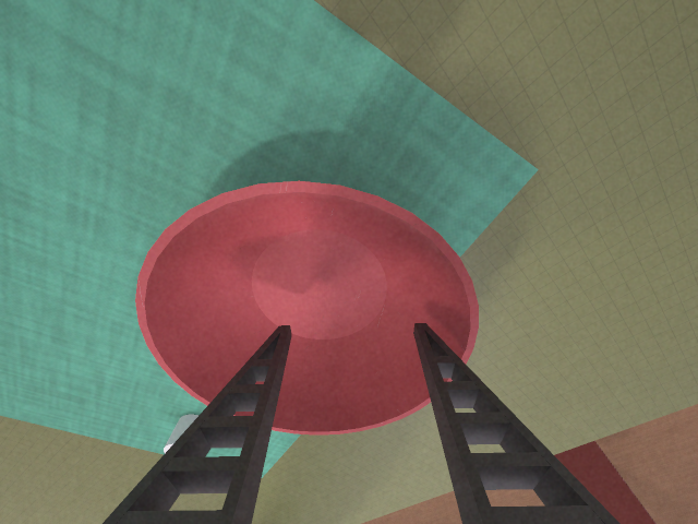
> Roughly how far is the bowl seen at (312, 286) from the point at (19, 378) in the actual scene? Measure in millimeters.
211 mm
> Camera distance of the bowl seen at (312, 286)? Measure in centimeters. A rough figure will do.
14 cm
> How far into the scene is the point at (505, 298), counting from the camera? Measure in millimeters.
146 mm
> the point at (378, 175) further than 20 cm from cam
nope
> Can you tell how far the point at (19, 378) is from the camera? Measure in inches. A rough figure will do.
7 in
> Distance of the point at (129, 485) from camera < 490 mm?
yep
